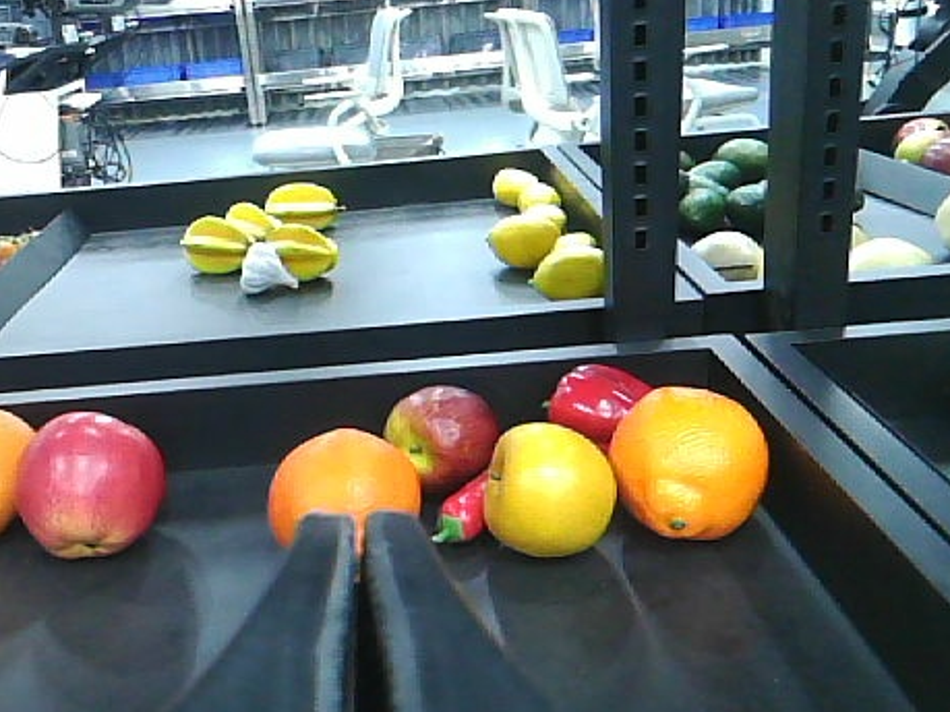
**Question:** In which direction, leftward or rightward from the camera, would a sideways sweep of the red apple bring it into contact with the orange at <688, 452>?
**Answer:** rightward

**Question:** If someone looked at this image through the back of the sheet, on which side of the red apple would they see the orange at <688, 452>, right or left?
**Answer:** left

